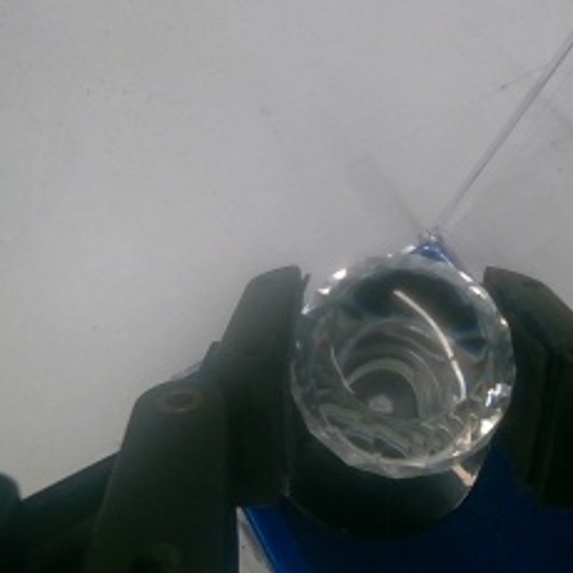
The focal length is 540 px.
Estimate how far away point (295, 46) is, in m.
0.21
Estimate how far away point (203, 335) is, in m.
0.16
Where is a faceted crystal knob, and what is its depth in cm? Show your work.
Location: (412, 315)
Edge pixels: (298, 342), (509, 389)
Size in pixels = √((509 - 298)² + (389 - 342)²) = 216 px
Actual size ≈ 3.4 cm
Distance from the camera = focal length · actual size / size in pixels = 540 · 3.4 / 216 = 8.5 cm
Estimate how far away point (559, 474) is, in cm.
7.9
